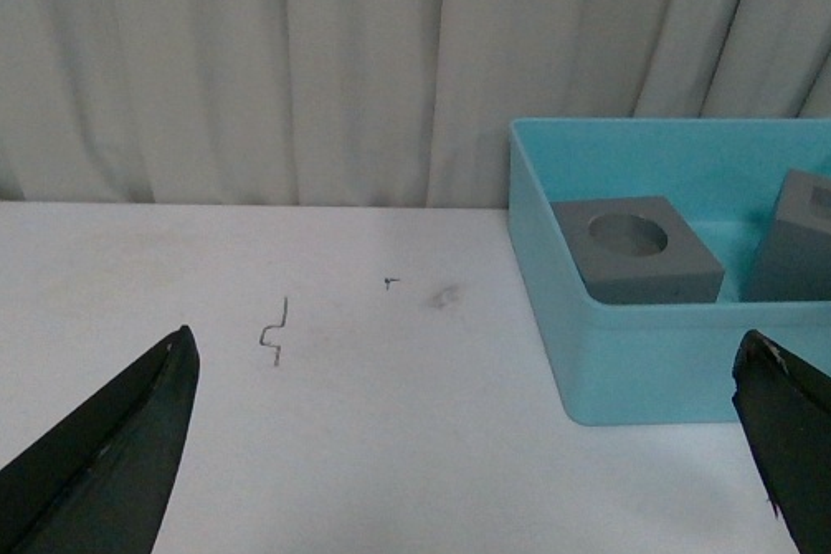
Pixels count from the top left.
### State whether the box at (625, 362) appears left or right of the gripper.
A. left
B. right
B. right

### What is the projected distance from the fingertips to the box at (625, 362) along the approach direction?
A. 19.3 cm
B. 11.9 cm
A. 19.3 cm

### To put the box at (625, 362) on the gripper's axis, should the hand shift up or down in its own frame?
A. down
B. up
A. down

